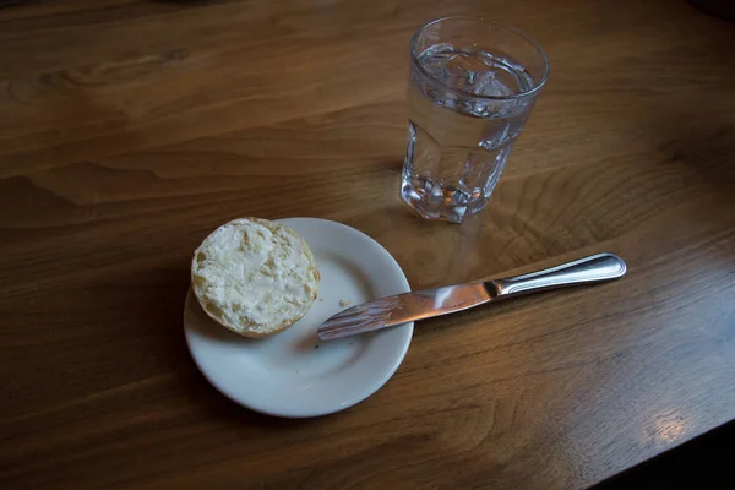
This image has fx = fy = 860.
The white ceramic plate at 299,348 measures 13.3 cm across.
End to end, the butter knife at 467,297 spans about 20.8 cm.
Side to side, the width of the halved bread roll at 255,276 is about 8.3 cm.
